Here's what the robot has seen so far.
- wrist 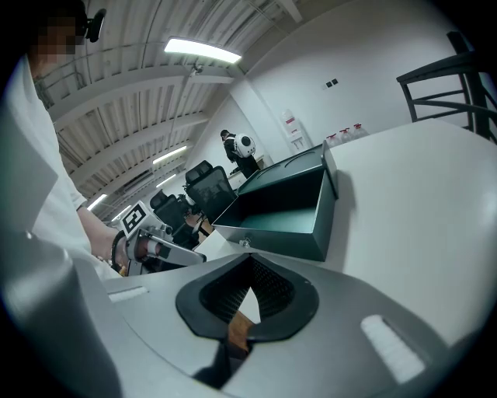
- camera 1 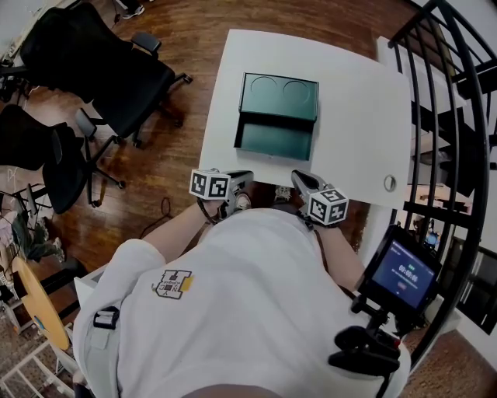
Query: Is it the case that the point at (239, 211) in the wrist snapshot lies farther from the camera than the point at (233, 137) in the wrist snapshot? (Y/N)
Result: N
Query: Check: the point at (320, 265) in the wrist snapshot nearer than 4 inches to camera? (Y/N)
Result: N
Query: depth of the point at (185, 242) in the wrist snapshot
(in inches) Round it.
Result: ~41 inches
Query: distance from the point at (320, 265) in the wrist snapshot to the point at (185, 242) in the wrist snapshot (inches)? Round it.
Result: ~47 inches
